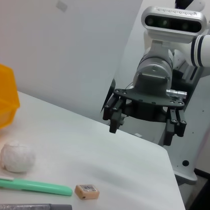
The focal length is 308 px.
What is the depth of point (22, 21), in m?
0.851
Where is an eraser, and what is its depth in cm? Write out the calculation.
Pixel: (86, 191)
Edges: (74, 192), (99, 192)
Size in pixels = 99 - 74 = 25 px
Actual size ≈ 3.8 cm
Depth = focal length · actual size / size in pixels = 308 · 3.8 / 25 = 46.8 cm
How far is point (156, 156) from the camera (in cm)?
75.3
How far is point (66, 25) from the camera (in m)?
0.848
